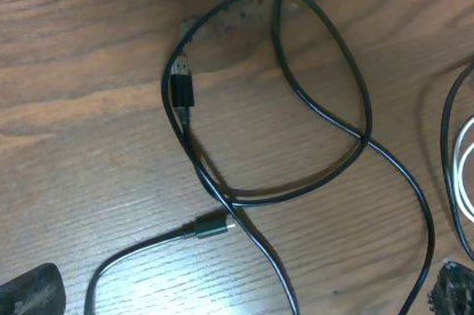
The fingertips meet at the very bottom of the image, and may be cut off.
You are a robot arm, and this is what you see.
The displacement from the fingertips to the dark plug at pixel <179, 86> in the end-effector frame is 4cm to the left, 2cm up and 17cm forward.
